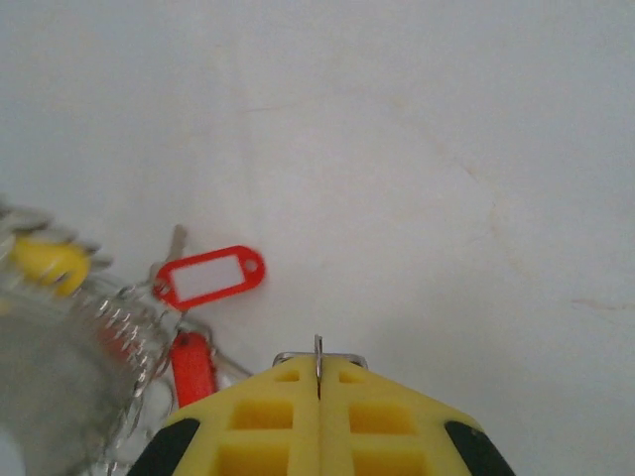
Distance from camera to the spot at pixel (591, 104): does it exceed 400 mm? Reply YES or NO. NO.
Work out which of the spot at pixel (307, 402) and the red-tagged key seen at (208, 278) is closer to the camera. spot at pixel (307, 402)
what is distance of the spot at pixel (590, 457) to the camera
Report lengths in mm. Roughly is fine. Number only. 137
